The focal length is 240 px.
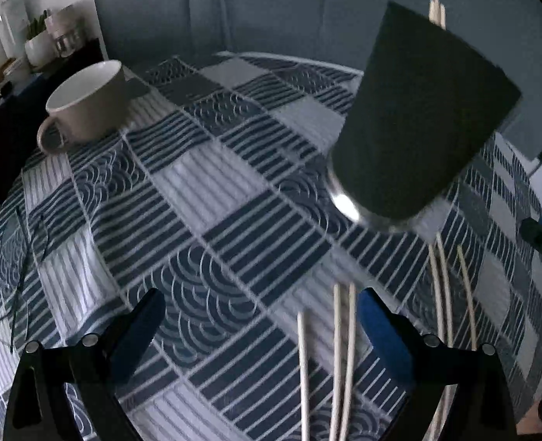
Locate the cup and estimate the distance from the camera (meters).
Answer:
(419,118), 0.110 meters

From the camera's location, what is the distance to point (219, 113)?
24.7 cm

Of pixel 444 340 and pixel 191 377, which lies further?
pixel 444 340

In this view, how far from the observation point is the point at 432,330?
0.155 m

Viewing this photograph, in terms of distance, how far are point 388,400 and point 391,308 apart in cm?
7.6

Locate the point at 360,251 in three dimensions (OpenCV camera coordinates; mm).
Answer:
(73, 25, 184)

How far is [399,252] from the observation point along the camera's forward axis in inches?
7.39

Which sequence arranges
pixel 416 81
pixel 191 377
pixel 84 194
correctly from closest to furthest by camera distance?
pixel 416 81 < pixel 191 377 < pixel 84 194

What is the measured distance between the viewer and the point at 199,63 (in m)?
0.311

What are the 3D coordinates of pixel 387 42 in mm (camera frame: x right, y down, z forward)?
(71, -106, 100)

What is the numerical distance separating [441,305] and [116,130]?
0.382 metres

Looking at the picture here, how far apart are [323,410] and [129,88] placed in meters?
0.433

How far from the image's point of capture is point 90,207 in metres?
0.173

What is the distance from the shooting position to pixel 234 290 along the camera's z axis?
15.8cm

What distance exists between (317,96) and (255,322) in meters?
0.283

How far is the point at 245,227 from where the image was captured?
7.21 inches

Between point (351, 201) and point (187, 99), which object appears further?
point (187, 99)

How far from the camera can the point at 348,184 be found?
0.192m
